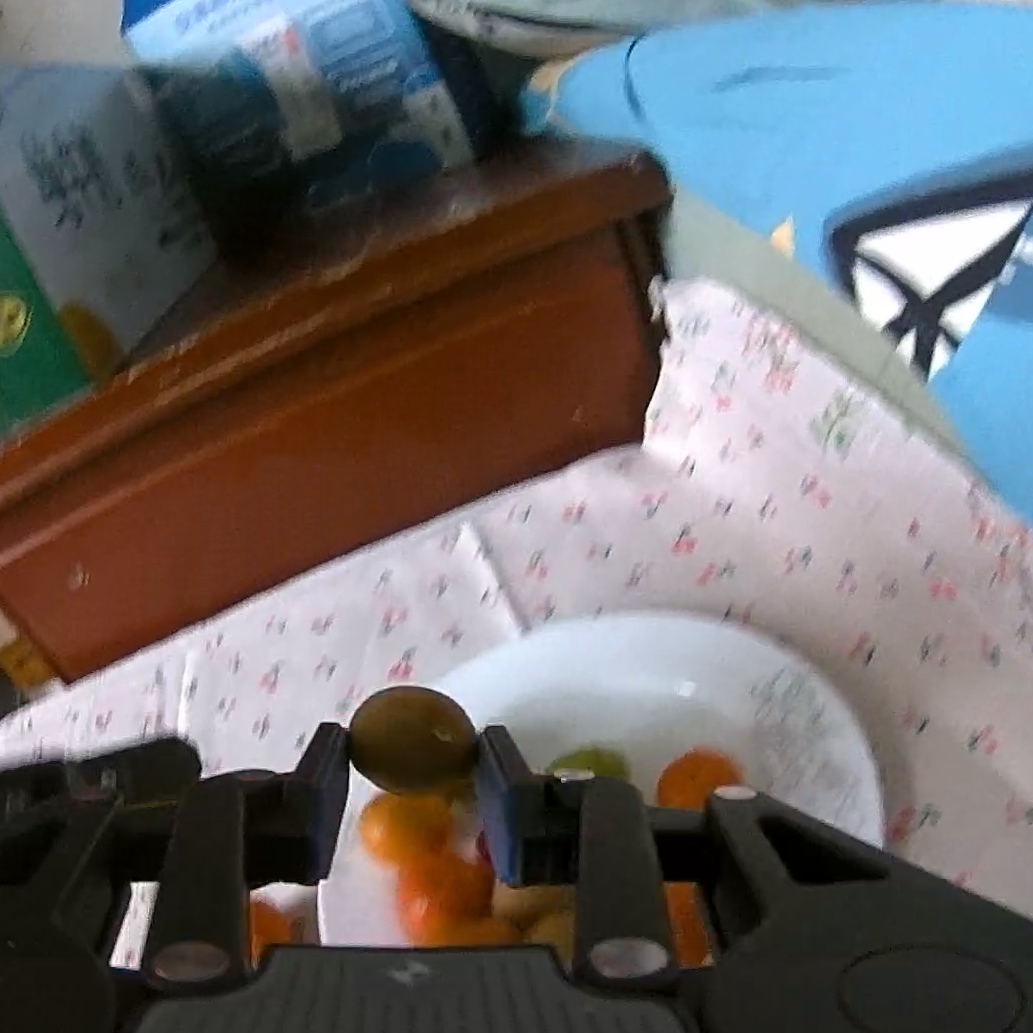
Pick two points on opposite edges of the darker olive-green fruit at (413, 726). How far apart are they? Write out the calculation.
True size ≈ 1.9 cm
Opposite edges: (413, 685), (413, 792)
Apparent size = 792 - 685 = 107 px
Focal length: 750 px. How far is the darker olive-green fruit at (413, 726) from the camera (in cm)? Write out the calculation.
Depth = focal length · true size / apparent size = 750 · 1.9 / 107 = 13.3 cm
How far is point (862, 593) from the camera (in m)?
0.267
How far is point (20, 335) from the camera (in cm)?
33.4
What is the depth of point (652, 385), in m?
0.410
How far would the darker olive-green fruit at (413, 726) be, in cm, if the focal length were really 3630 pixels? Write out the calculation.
Depth = focal length · true size / apparent size = 3630 · 1.9 / 107 = 64.5 cm
